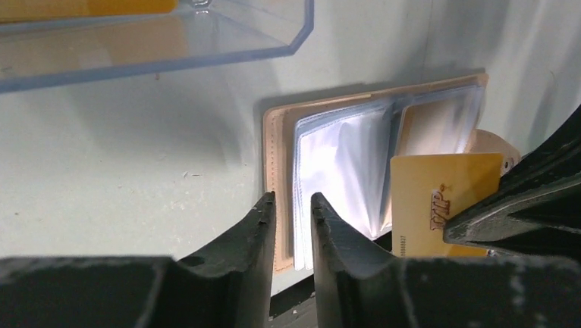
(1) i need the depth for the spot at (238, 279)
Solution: Approx. 0.053 m
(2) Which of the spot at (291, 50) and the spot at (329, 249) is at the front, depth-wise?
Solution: The spot at (329, 249)
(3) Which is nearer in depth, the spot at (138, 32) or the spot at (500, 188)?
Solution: The spot at (138, 32)
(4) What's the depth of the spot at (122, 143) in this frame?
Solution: Approx. 0.123 m
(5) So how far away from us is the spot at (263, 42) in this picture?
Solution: Approx. 0.129 m
